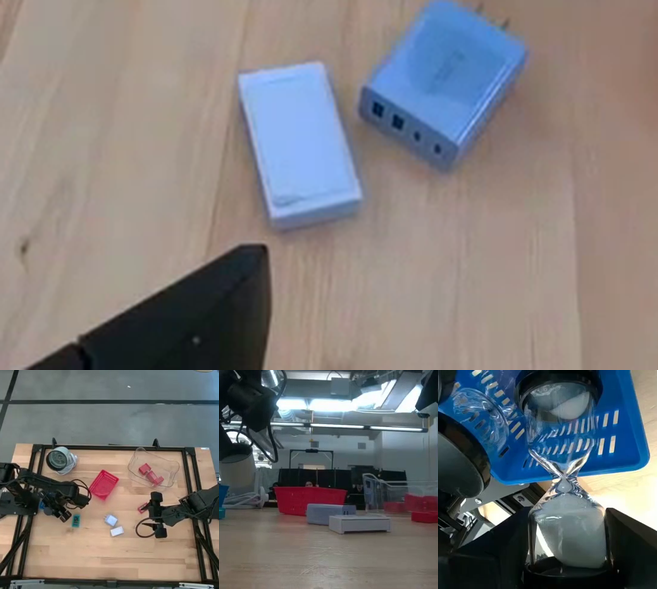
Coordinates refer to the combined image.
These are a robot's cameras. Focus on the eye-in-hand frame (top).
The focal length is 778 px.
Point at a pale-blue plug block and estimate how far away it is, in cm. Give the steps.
Position in the image: (439, 86)
Endpoints: (400, 139), (483, 16)
Span in pixels = sqrt((483 - 400)^2 + (139 - 16)^2) = 148 px
True span: about 6.0 cm
Depth = focal length * true span / span in pixels = 778 * 6.0 / 148 = 31.5 cm
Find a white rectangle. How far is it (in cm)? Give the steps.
Position in the image: (296, 144)
Endpoints: (254, 154), (344, 132)
Span in pixels = sqrt((344 - 254)^2 + (154 - 132)^2) = 93 px
True span: about 3.5 cm
Depth = focal length * true span / span in pixels = 778 * 3.5 / 93 = 29.3 cm
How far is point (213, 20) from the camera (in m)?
0.33
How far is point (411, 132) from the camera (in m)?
0.30
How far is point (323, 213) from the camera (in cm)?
29.0
